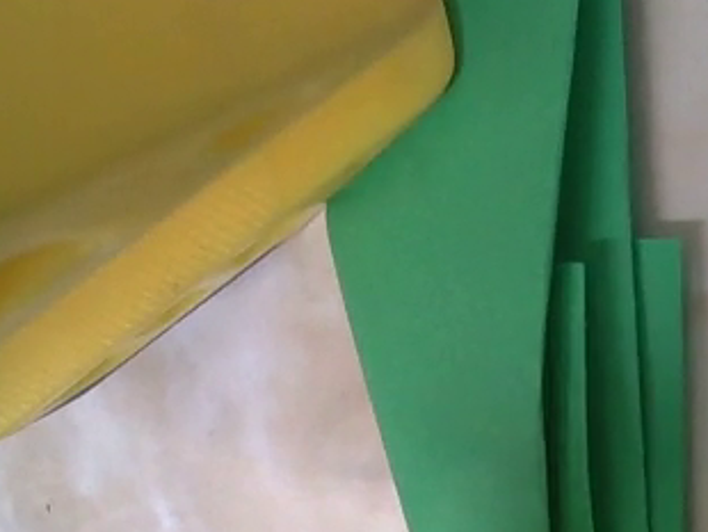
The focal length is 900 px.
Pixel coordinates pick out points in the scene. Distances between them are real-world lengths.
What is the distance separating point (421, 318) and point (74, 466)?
0.106 meters

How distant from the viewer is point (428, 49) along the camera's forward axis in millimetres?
77

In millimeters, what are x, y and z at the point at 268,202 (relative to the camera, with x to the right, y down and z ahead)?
(-7, -5, 77)

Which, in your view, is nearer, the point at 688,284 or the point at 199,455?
the point at 688,284

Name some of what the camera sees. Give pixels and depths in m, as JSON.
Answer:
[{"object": "layers", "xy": [503, 309], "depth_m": 0.081}]

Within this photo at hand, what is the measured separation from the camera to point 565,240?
3.05 inches

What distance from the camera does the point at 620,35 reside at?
2.86 inches

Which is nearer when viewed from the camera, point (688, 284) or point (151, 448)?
point (688, 284)

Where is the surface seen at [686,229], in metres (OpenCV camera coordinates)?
(0.028, -0.003, 0.073)

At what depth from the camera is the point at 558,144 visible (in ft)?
0.246

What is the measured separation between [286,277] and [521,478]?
1.80 inches

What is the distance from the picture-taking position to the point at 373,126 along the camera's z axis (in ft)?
0.255

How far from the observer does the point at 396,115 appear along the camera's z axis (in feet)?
0.259

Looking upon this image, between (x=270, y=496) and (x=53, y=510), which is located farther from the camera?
(x=53, y=510)

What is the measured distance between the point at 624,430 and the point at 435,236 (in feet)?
0.083

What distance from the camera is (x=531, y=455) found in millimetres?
80

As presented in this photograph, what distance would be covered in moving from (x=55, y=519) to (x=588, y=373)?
13.5 centimetres

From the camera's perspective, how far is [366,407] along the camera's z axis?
0.349 feet
